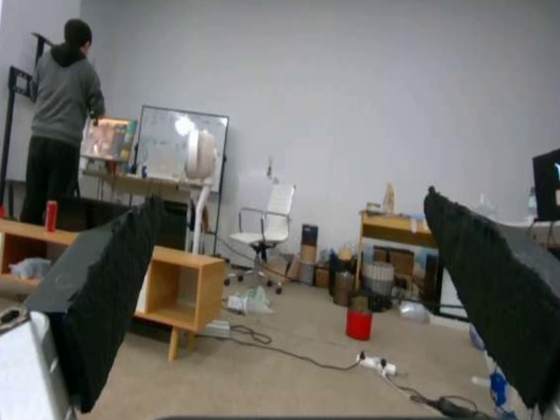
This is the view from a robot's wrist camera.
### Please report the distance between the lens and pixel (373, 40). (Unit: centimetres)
456.7 cm.

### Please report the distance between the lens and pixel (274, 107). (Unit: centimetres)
470.0 cm.

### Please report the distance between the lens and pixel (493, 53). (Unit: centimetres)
430.3 cm.

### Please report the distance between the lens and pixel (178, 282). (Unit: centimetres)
183.4 cm.

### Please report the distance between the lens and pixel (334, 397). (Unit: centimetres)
149.4 cm.

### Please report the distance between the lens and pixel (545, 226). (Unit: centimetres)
158.7 cm.

